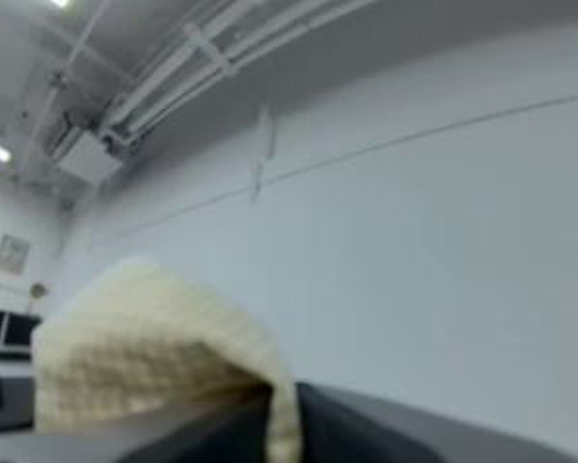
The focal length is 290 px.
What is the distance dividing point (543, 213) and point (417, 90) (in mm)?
738

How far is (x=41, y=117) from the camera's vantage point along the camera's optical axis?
2155mm

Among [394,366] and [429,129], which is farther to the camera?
[429,129]

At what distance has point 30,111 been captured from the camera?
2.66 metres

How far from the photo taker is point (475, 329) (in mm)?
714

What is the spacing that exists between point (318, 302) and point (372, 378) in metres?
0.33

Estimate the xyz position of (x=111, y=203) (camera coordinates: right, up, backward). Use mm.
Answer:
(-1978, 326, -2975)

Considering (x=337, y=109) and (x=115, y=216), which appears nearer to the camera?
(x=337, y=109)

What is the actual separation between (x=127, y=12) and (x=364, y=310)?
8.930ft

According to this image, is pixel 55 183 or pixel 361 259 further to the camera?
pixel 55 183

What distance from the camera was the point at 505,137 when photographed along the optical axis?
2.750ft

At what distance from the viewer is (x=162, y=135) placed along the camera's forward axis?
8.992 feet

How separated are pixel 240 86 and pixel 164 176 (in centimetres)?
94.6

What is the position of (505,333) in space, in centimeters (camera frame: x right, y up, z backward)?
(58.6, -27.3, -66.2)

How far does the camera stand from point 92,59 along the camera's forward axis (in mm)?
2107

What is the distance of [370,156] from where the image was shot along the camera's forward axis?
114.4cm

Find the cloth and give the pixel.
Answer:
[150,355]

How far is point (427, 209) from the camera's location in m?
0.93
